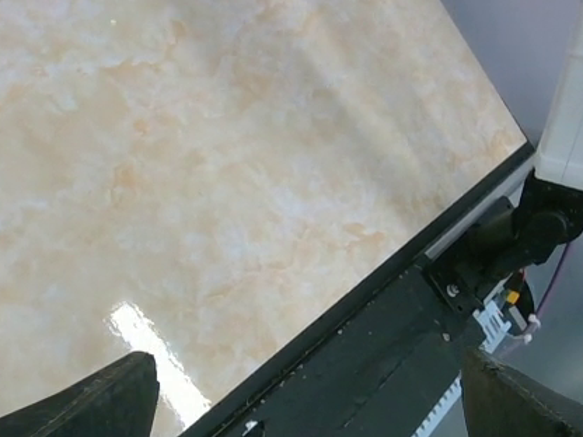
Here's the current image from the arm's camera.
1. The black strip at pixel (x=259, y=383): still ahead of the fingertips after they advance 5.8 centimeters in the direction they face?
Yes.
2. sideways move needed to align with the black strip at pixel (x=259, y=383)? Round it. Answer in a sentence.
The arm's lateral step to align the jaws with the black strip at pixel (x=259, y=383) is 4 centimeters to the left.
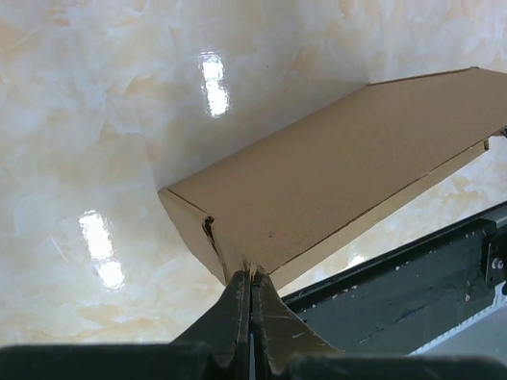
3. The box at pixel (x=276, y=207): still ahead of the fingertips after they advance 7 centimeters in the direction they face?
No.
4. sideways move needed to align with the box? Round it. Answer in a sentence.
The arm's lateral step to align the jaws with the box is 1 centimeter to the right.
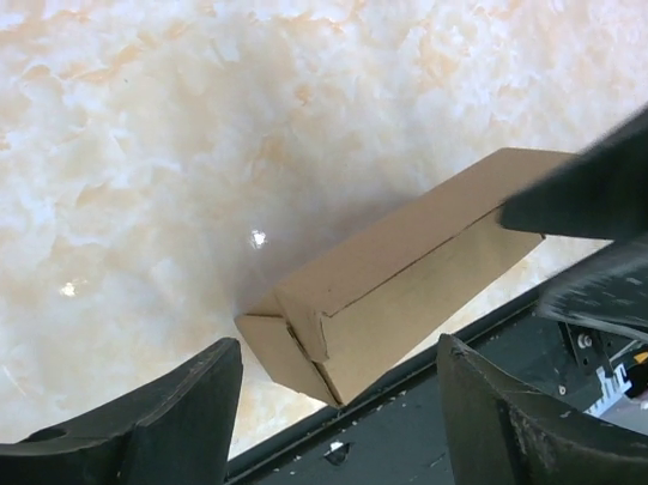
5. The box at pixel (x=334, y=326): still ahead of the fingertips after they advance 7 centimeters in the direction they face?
No.
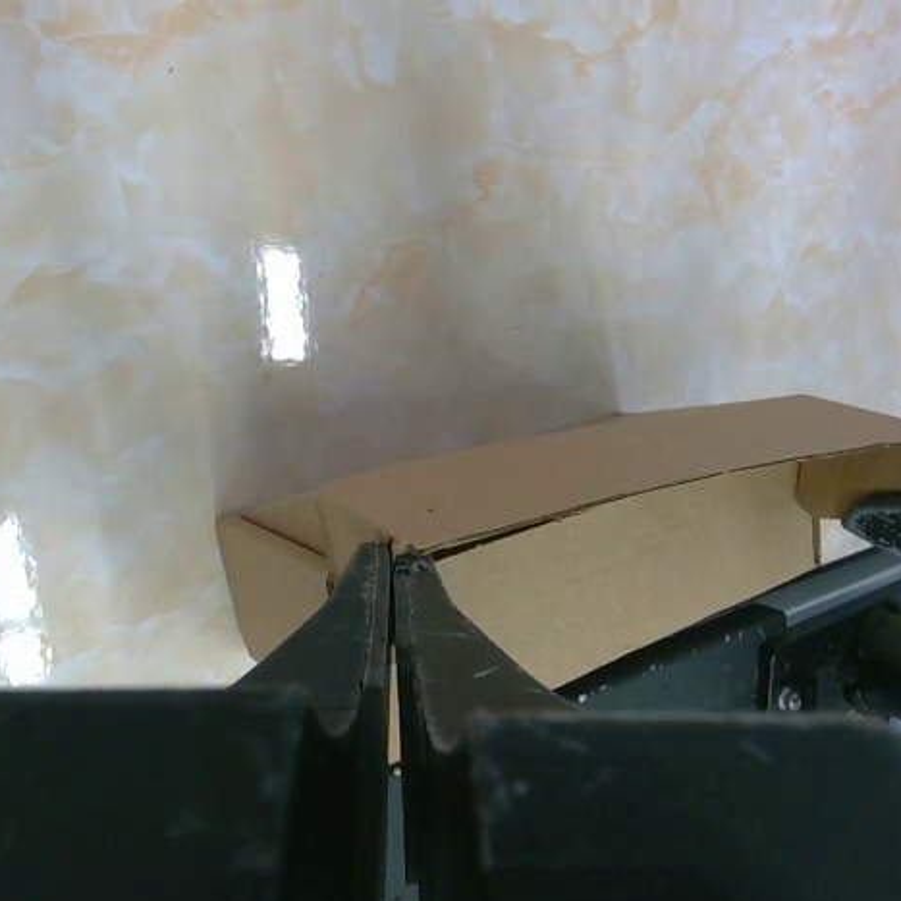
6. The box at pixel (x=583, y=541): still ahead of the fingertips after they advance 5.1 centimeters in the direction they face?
No.
